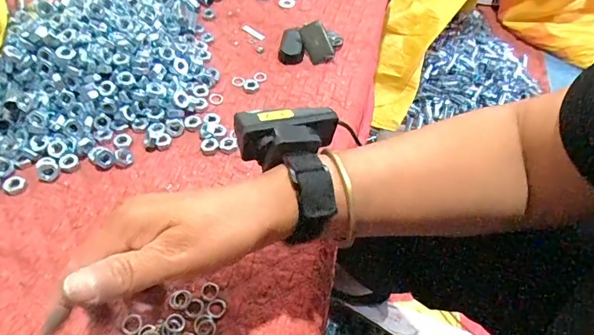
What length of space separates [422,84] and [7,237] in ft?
3.119

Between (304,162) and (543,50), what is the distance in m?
1.227

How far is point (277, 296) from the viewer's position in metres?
0.324

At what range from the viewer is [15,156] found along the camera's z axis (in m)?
0.383

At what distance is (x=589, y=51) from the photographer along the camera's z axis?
3.863 ft

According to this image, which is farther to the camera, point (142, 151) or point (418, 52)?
point (418, 52)

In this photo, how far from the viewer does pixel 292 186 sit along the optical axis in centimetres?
25.6

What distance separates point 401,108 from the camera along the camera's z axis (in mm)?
1045

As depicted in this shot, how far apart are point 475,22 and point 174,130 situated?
1167mm

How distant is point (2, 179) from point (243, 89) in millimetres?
243

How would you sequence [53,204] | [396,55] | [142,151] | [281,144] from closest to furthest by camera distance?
[281,144] < [53,204] < [142,151] < [396,55]

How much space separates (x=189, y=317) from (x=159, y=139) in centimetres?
18.0

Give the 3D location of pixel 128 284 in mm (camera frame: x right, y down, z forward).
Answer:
(-85, 59, 211)

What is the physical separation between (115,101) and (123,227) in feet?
0.723

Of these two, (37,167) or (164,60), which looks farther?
(164,60)

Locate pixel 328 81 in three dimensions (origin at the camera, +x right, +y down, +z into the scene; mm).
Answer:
(36, -98, 474)

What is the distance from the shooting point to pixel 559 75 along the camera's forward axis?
1172 mm

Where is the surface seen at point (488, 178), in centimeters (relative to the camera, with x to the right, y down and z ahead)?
(13.2, 0.8, 28.7)

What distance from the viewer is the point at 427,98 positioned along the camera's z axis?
3.470 ft

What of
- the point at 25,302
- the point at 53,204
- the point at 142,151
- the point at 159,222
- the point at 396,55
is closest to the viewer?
the point at 159,222

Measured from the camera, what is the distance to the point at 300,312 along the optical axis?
12.73 inches

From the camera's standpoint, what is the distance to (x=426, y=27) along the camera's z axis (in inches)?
41.50

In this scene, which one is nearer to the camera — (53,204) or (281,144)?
(281,144)
